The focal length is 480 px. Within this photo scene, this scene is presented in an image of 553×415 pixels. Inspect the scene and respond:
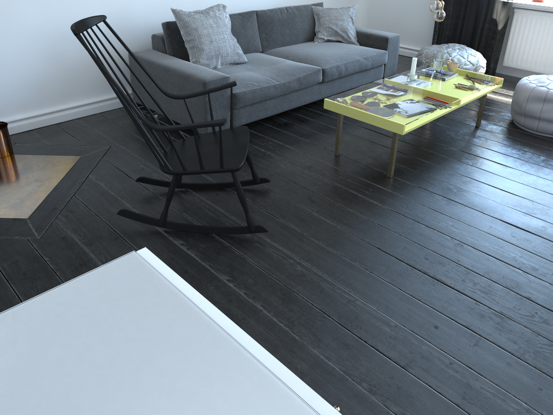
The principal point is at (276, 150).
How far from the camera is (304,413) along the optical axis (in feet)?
27.3

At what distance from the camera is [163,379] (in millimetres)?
8969

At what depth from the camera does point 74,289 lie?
31.7ft

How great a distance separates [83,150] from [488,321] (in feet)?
8.67

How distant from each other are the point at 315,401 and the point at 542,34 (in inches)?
196

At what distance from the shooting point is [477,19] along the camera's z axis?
4963 millimetres

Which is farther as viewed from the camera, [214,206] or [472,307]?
[214,206]

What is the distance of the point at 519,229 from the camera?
249 centimetres

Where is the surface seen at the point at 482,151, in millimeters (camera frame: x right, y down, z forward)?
(1461, 6, 3371)

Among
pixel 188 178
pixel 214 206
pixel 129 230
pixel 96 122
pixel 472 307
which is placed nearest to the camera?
pixel 472 307

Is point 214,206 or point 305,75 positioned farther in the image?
point 305,75

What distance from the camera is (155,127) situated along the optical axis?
7.09 feet

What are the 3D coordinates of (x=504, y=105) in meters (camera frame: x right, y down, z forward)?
(2.05, -0.40, 4.26)

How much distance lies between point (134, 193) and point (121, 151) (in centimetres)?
61

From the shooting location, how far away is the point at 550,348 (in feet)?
5.87

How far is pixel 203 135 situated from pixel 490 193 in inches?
67.9

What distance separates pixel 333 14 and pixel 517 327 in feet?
11.4

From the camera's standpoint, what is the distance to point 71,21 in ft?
11.6

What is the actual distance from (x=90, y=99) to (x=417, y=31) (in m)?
3.80

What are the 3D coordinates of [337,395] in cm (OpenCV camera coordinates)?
(21, 82, 159)

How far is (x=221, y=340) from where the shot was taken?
9263mm

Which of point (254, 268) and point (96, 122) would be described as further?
point (96, 122)

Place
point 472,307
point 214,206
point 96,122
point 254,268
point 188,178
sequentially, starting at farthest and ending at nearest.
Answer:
1. point 96,122
2. point 188,178
3. point 214,206
4. point 254,268
5. point 472,307
